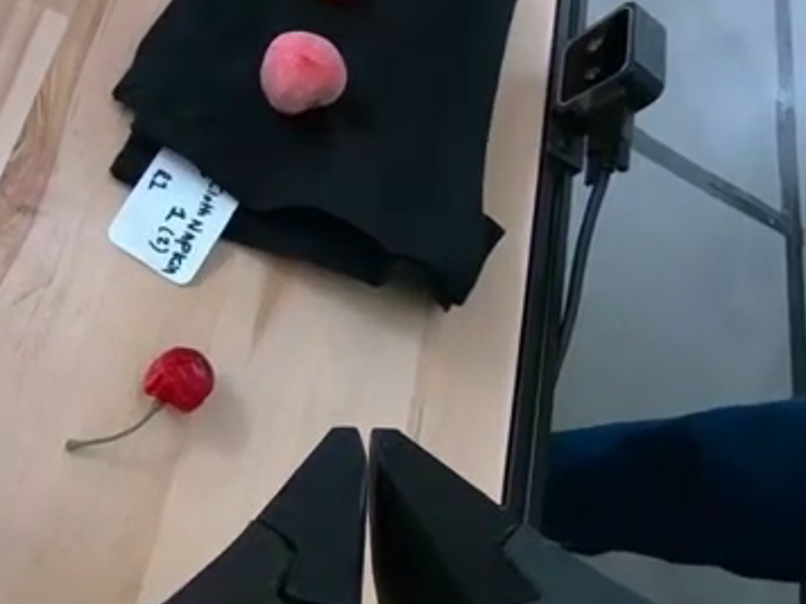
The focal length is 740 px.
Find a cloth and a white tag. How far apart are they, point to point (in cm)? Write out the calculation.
Cloth: at (354, 175), depth ≈ 29.5 cm
White tag: at (166, 227), depth ≈ 27.8 cm
Offset across the image ≈ 7.6 cm
Depth offset = 29.5 - 27.8 = 1.7 cm
Total distance = sqrt(offset across the image^2 + depth offset^2) = sqrt(7.6^2 + 1.7^2) = 7.8 cm
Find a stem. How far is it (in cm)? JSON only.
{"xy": [96, 442], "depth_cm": 25.1}
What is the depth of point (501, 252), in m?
0.35
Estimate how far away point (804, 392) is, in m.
1.86
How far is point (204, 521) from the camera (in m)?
0.26
